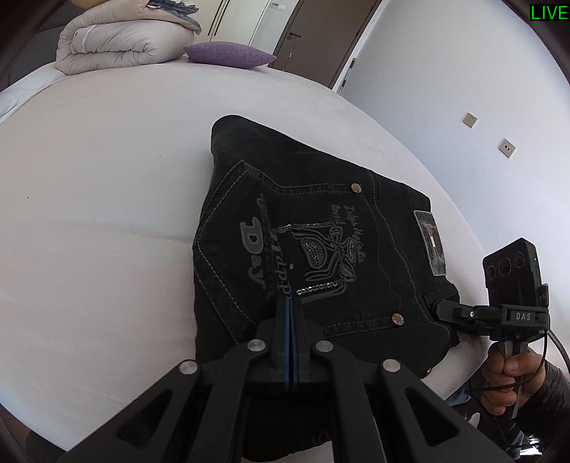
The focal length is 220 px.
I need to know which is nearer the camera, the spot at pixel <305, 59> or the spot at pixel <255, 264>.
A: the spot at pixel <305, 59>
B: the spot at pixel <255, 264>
B
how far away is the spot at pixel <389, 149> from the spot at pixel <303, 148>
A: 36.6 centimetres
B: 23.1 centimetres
A
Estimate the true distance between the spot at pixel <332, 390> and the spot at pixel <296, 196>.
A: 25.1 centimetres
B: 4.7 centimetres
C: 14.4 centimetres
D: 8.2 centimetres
C
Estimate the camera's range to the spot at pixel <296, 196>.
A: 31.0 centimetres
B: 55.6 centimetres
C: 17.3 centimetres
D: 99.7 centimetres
C
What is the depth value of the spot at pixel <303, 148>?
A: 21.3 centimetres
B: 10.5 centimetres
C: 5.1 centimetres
A
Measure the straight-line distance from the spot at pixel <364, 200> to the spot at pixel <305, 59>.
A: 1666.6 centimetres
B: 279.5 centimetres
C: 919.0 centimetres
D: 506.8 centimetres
B
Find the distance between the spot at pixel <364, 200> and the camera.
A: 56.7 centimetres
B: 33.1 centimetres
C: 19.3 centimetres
C
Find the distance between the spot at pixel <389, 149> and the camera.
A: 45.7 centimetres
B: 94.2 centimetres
A
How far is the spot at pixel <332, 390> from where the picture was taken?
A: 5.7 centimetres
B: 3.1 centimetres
A
